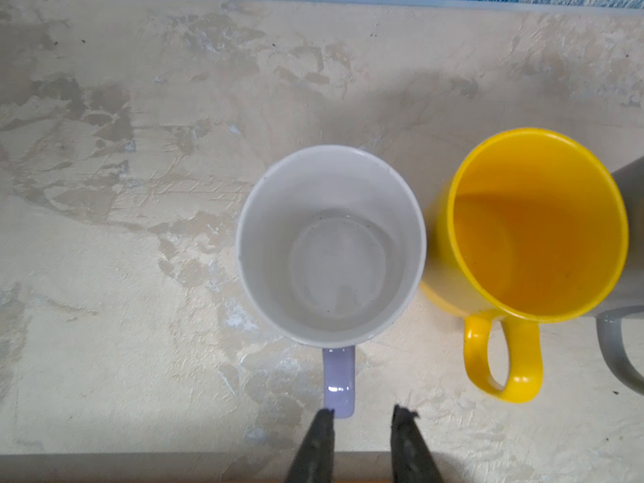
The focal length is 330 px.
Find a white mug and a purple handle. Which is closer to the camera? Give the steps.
White mug: at (331, 237), depth ≈ 23.6 cm
Purple handle: at (338, 358), depth ≈ 15.0 cm
Depths: 15.0 < 23.6
Closer to the camera: purple handle
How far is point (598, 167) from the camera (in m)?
0.146
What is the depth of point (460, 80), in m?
0.264
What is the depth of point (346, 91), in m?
0.257
